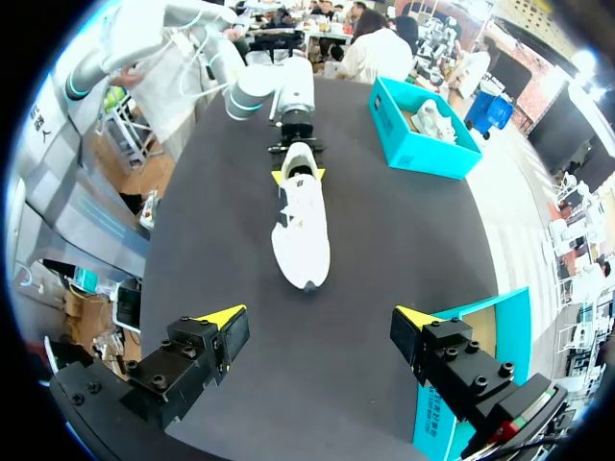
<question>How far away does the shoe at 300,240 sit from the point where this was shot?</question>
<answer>Measured from the camera, the shoe at 300,240 is 353 mm away.</answer>
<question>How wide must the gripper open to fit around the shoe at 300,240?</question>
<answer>The shoe at 300,240 has a width of 92 mm.</answer>
